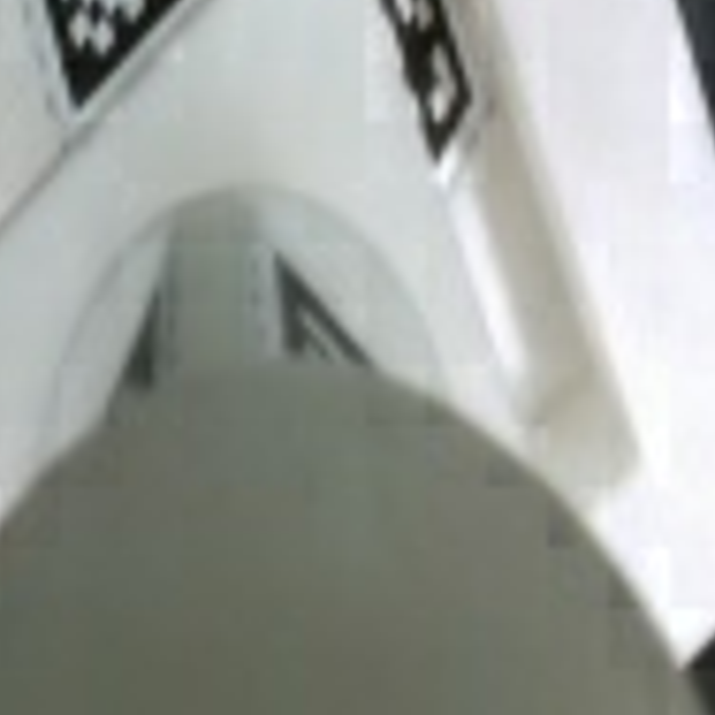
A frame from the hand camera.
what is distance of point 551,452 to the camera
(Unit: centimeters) Approximately 19.7 cm
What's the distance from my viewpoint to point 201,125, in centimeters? Approximately 12.8 cm
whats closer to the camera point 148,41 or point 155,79 Point 155,79
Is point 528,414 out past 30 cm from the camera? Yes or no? No
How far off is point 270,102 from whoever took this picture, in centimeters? Approximately 12.9 cm
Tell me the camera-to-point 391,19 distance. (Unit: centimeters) Approximately 17.9 cm
